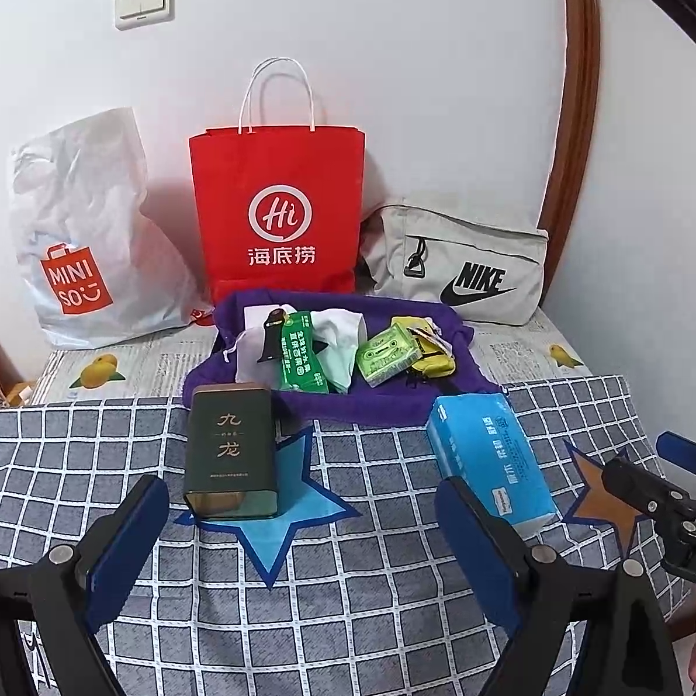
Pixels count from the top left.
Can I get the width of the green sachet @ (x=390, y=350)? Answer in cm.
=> roughly 7.5 centimeters
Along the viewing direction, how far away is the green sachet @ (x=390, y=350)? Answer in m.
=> Roughly 0.422 meters from the viewpoint.
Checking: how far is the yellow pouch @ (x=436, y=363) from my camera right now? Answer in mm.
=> Approximately 415 millimeters.
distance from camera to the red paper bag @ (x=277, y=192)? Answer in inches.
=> It's 16.8 inches away.
